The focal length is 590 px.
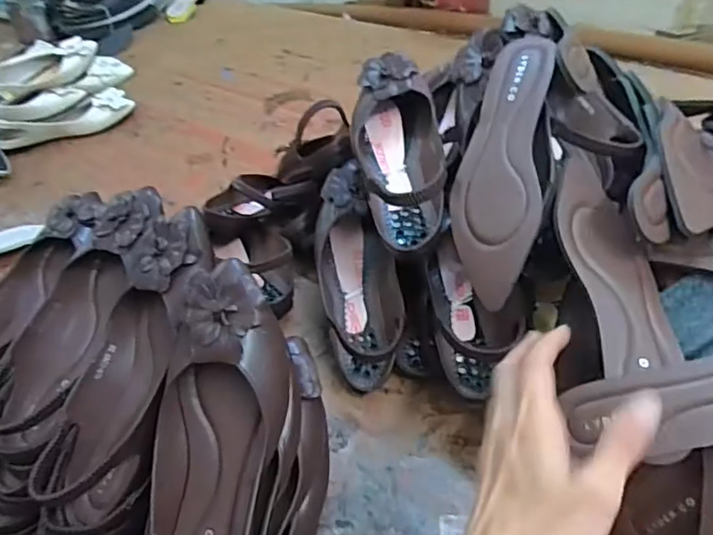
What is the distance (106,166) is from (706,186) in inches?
36.88

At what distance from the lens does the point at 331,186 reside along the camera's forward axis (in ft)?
2.207

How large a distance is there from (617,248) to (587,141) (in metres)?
0.128

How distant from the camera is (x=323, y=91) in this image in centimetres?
127.7

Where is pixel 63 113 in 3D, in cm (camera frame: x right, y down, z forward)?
(-59.2, -31.2, 113.3)

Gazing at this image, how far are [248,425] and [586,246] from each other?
0.983ft

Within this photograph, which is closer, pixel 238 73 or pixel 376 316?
pixel 376 316

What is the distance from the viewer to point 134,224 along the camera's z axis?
0.515 meters

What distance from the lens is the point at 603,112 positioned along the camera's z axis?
0.615m

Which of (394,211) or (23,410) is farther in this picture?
(394,211)

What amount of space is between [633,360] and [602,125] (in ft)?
0.882

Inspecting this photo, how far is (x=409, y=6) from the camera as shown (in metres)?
1.388

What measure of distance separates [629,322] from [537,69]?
9.25 inches

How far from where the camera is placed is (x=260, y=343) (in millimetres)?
402

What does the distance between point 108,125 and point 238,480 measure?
96.3cm

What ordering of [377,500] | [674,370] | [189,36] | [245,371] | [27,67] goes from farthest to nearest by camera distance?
1. [189,36]
2. [27,67]
3. [377,500]
4. [674,370]
5. [245,371]

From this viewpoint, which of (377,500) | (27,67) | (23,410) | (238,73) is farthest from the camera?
(238,73)

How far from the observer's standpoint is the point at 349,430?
60.1 cm

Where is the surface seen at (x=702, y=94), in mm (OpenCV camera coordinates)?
(642, -324, 1158)

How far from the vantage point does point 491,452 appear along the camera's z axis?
387mm

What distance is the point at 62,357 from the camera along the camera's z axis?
1.690ft

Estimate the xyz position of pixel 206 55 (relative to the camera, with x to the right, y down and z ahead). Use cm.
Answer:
(-38.0, -53.4, 144.3)

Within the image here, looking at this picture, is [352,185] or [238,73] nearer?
[352,185]
